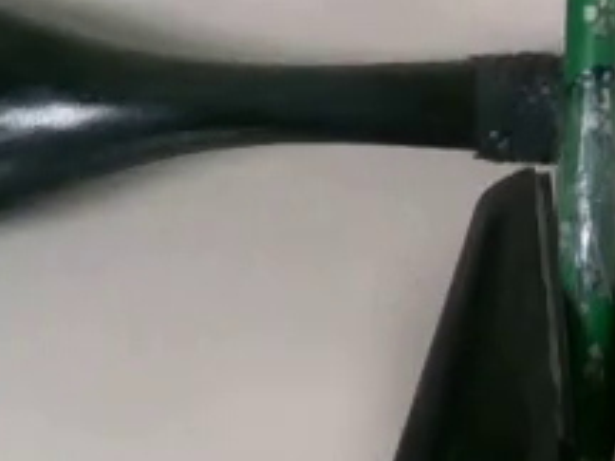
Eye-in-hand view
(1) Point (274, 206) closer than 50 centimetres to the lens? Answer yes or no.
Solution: yes
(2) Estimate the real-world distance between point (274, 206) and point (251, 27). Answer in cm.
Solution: around 3.6 centimetres
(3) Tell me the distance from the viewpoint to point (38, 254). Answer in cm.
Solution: around 19.9 centimetres
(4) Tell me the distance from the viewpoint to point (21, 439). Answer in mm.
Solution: around 199 millimetres
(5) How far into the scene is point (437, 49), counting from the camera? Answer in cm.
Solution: around 18.4 centimetres
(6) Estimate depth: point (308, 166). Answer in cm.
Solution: around 18.6 centimetres
